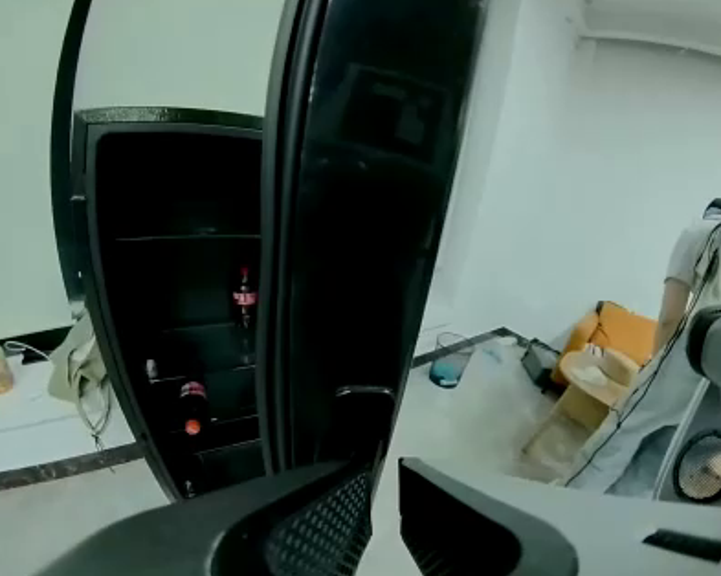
Point x=562, y=292 has a depth from the camera of 6.1 feet.
Comparing point x=536, y=459 with point x=576, y=336, the nearer to the camera is point x=536, y=459.
From the viewpoint of this photo, point x=621, y=191 is 4.8 feet away.
Point x=507, y=272 appears at a camera distance of 6.0 feet.
In camera coordinates, point x=626, y=195 has a depth of 4.7 feet.
Seen from the camera, point x=565, y=314 lies at a depth of 6.0 feet.
Straight-line distance, point x=562, y=292 to point x=626, y=195: 2.9 feet.
